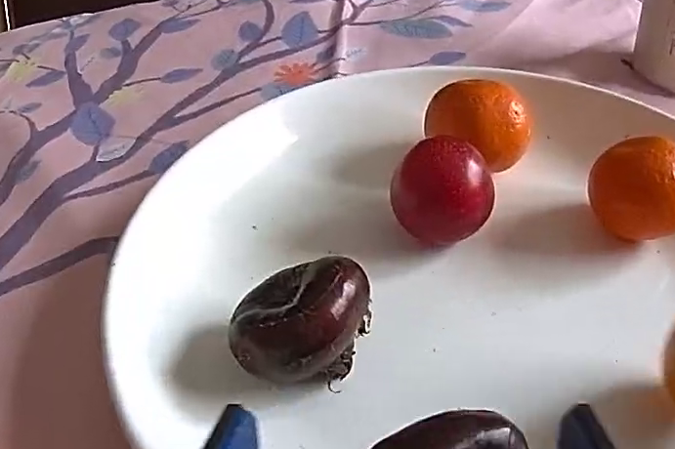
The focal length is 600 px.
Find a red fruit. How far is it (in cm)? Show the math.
Position in the image: (443, 192)
Endpoints: (417, 144), (464, 238)
Size in the image = sqrt((464 - 417)^2 + (238 - 144)^2) = 105 px
Physical size: about 3.8 cm
Distance from the camera = focal length * physical size / size in the image = 600 * 3.8 / 105 = 21.7 cm
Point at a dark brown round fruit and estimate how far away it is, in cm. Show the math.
Position in the image: (297, 324)
Endpoints: (231, 320), (369, 320)
Size in the image = 369 - 231 = 138 px
Physical size: about 4.0 cm
Distance from the camera = focal length * physical size / size in the image = 600 * 4.0 / 138 = 17.4 cm
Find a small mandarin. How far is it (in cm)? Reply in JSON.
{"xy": [645, 187], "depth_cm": 20.9}
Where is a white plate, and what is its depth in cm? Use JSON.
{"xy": [525, 319], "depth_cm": 20.4}
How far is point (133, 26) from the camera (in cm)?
39.9
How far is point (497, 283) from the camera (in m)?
0.217
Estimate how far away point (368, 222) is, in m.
0.240
